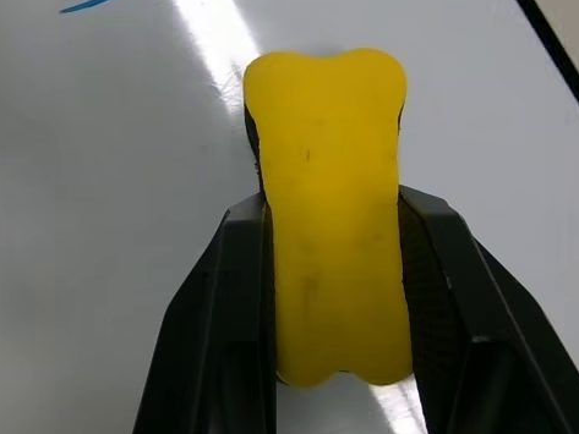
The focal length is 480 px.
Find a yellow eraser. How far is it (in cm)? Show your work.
Pixel: (327, 113)
Edge pixels: (324, 59), (334, 371)
Apparent size = sqrt((334 - 324)^2 + (371 - 59)^2) = 312 px
Real size: about 6.0 cm
Distance = focal length * real size / apparent size = 480 * 6.0 / 312 = 9.2 cm
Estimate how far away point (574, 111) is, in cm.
13.6
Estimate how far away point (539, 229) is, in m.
0.13
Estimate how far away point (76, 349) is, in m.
0.11
